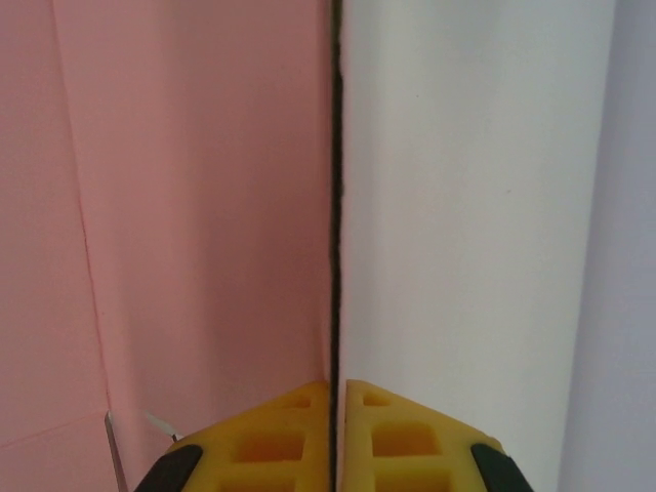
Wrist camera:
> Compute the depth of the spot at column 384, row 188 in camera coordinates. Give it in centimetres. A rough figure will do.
Depth: 21 centimetres.
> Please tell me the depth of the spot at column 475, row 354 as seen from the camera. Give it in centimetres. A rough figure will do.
Approximately 30 centimetres.
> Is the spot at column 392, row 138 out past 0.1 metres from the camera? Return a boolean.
true
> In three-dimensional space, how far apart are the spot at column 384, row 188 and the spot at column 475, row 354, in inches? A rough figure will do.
Just about 6 inches.
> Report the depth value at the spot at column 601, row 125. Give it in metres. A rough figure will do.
About 0.40 metres.
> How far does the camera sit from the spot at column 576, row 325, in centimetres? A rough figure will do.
I'd say 42 centimetres.
